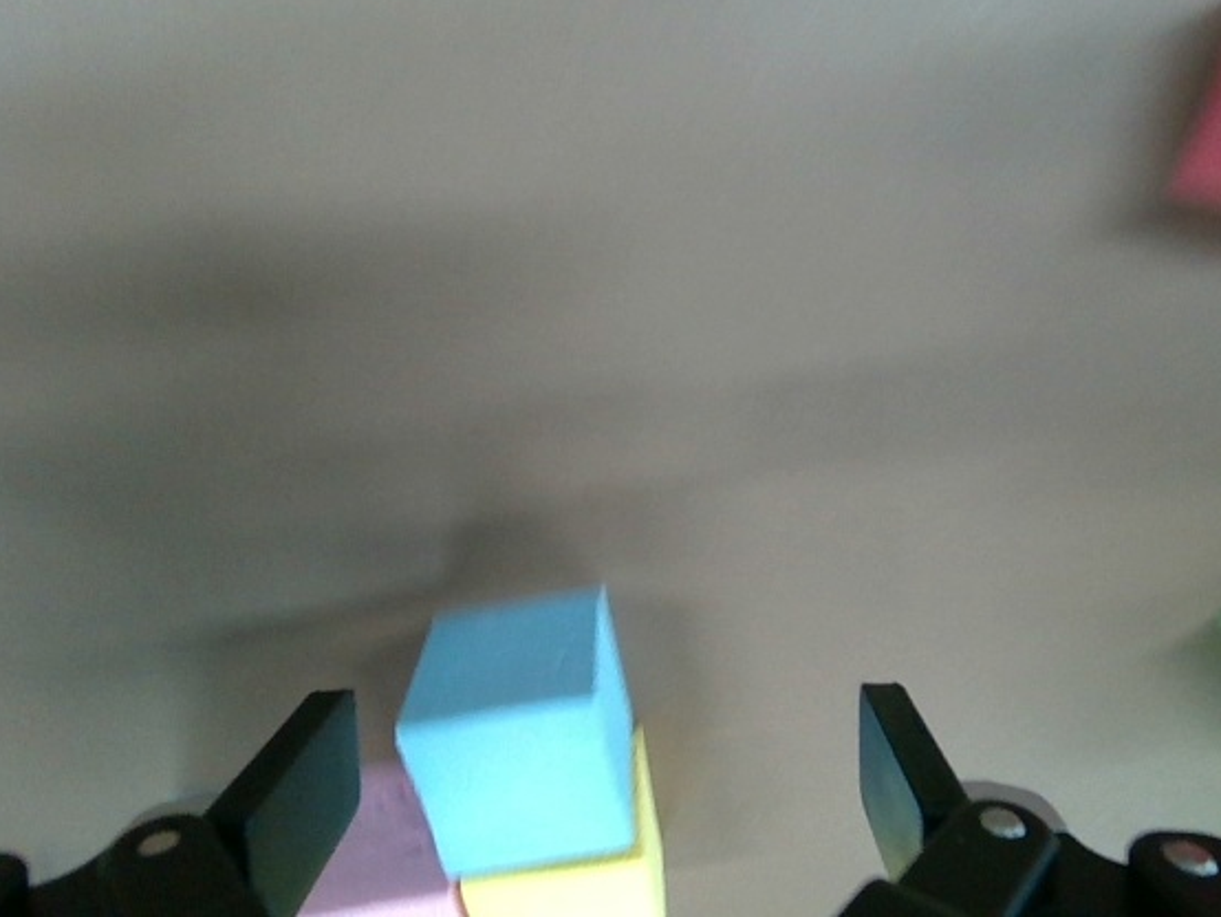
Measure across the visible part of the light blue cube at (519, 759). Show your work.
Actual size ~ 8.2 cm
Edges: (492, 606), (538, 867)
Size in pixels = sqrt((538 - 492)**2 + (867 - 606)**2) = 265 px
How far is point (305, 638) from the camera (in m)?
0.301
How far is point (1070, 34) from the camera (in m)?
0.247
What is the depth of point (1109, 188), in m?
0.263
